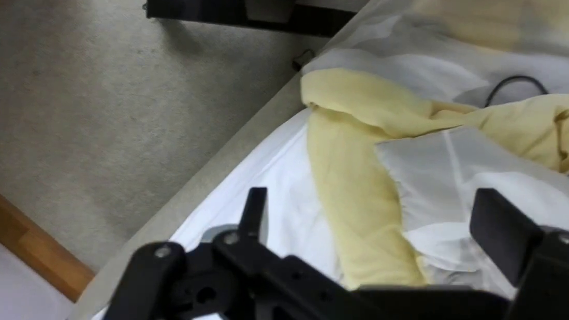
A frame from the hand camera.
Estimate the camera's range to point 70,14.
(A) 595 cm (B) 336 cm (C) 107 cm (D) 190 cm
C
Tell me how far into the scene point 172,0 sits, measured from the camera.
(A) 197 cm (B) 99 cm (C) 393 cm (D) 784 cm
B
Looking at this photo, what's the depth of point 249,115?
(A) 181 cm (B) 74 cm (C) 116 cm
C
